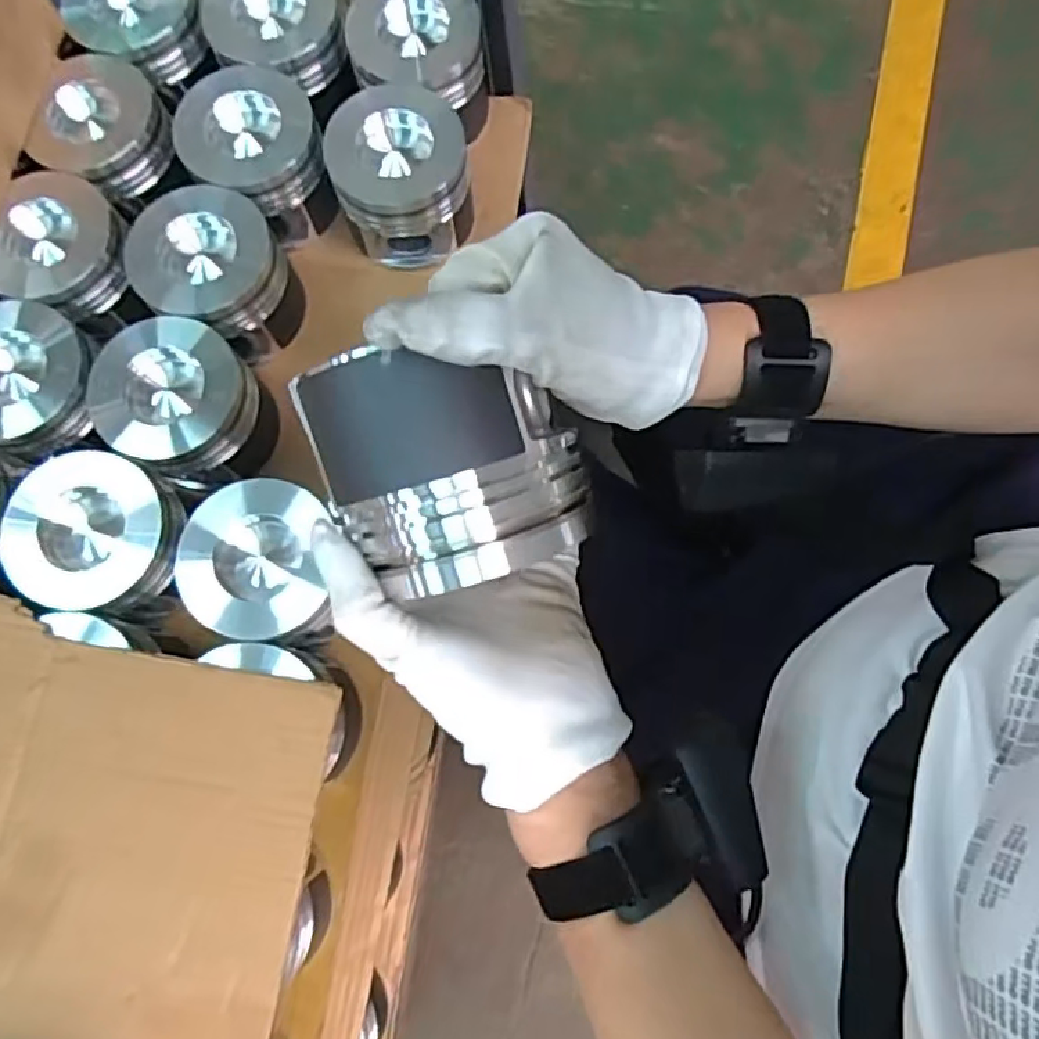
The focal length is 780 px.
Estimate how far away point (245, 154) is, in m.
0.61
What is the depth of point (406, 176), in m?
0.62
